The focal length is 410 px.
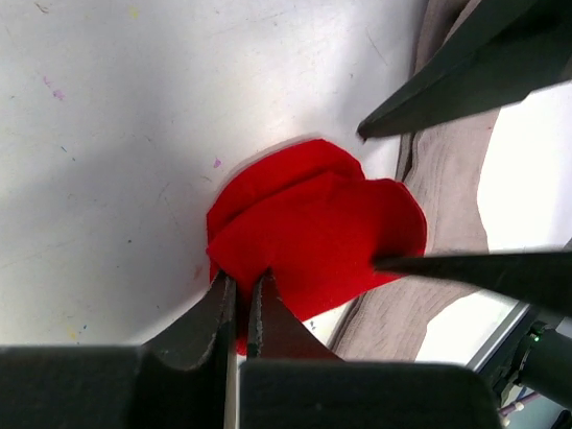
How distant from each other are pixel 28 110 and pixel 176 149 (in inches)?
1.75

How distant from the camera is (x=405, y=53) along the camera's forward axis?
0.195 m

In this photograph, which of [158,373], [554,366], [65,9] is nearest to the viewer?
[158,373]

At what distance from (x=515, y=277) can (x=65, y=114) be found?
12.7cm

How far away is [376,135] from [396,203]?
2.7 cm

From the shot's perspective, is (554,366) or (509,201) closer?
(509,201)

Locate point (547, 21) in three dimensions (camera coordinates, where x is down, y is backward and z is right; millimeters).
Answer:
(-46, -101, 62)

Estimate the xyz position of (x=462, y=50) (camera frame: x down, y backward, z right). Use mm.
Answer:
(-45, -116, 49)

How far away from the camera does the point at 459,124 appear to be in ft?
0.746

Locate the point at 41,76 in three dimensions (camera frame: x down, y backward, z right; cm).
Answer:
(-3.6, -10.5, -6.5)

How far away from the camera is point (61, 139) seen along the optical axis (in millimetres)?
112

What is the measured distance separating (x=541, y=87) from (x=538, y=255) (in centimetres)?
6.6

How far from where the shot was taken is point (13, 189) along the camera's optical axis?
10.8 cm

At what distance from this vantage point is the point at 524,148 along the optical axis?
0.307 m

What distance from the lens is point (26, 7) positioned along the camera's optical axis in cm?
9.9

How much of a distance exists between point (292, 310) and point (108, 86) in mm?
96

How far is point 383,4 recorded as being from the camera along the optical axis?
178mm

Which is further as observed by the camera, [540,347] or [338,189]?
[540,347]

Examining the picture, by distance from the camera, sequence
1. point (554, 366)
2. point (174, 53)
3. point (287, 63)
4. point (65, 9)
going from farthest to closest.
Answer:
1. point (554, 366)
2. point (287, 63)
3. point (174, 53)
4. point (65, 9)

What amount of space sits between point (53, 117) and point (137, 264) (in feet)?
0.176

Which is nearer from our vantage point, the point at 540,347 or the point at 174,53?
the point at 174,53

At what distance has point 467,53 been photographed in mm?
115

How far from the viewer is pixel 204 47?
0.432ft
